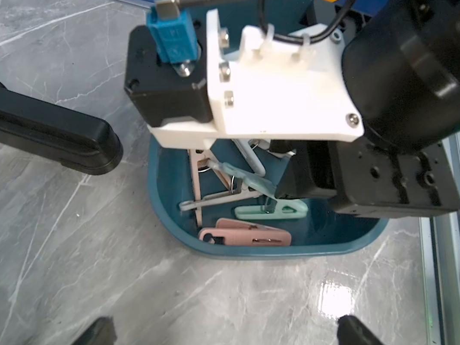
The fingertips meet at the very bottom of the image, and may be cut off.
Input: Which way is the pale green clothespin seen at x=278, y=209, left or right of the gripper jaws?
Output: Right.
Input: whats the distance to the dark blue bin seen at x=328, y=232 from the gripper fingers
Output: ~162 mm.
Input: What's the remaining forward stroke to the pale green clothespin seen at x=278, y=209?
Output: ~139 mm.
